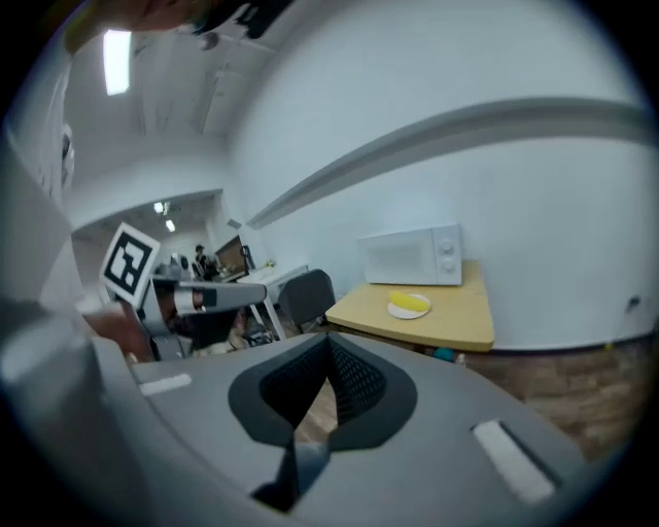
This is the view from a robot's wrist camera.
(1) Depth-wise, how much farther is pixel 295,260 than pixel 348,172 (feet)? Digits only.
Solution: 2.7
